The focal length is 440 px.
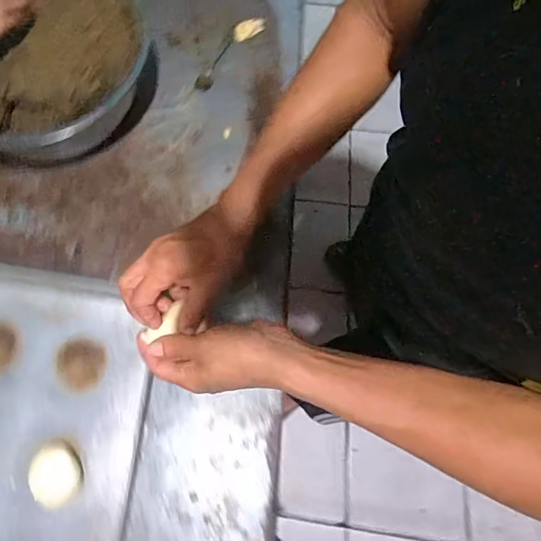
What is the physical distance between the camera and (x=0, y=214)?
629 mm

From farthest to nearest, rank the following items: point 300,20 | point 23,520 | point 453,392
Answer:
point 300,20, point 23,520, point 453,392

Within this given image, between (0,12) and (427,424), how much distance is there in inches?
28.65

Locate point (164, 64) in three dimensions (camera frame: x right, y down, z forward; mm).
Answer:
(-187, -361, 720)

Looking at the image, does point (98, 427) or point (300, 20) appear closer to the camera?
point (98, 427)

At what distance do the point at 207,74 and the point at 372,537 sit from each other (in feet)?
3.90

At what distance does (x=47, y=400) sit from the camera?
22.83 inches

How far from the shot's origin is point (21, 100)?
600 millimetres

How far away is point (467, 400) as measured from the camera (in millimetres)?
390

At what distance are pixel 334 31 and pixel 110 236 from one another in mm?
422

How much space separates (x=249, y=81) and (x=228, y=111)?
74 mm

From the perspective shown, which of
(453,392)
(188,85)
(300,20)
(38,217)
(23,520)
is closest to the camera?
(453,392)

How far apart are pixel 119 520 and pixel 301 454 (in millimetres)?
810

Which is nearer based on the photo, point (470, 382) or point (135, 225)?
point (470, 382)

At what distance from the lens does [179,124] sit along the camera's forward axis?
69.9cm

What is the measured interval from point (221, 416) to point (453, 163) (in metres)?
0.44

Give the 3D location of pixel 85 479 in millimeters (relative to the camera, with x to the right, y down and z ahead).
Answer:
(-235, 257, 563)

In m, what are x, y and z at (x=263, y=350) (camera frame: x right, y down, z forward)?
(-0.010, 0.066, 0.399)

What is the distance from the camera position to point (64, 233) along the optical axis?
63.7 centimetres

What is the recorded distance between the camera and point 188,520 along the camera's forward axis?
0.57m

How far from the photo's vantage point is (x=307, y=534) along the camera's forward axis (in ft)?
4.03

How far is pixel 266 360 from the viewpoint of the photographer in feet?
1.30

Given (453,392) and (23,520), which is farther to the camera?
(23,520)
